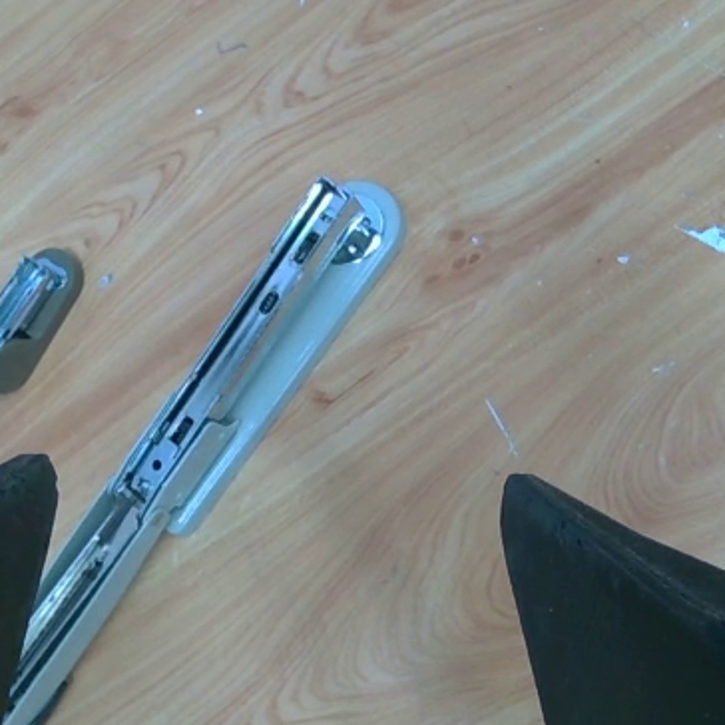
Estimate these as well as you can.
For the fingers to line up with the unfolded stapler at 228,381, the hand should shift 19 millimeters to the left.
